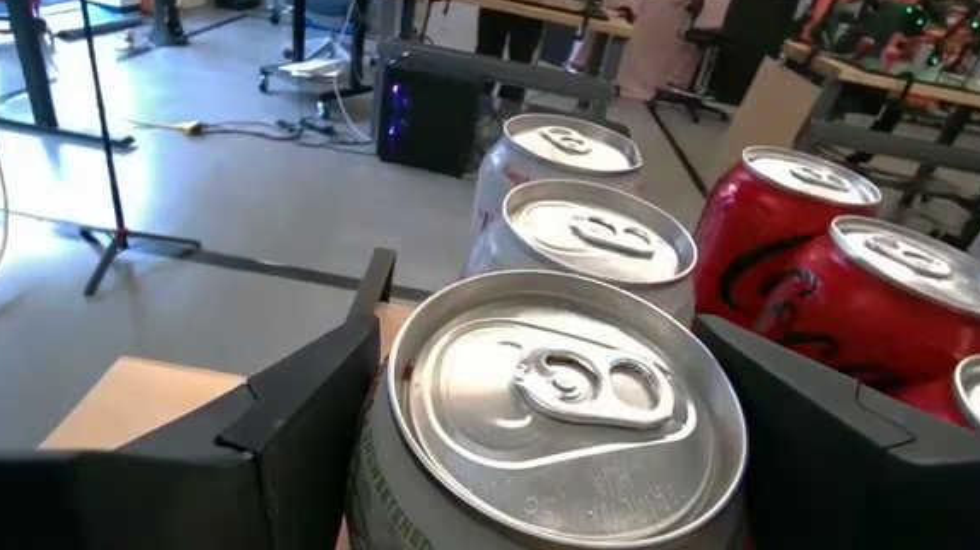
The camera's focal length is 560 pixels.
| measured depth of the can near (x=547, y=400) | 8.0 cm |
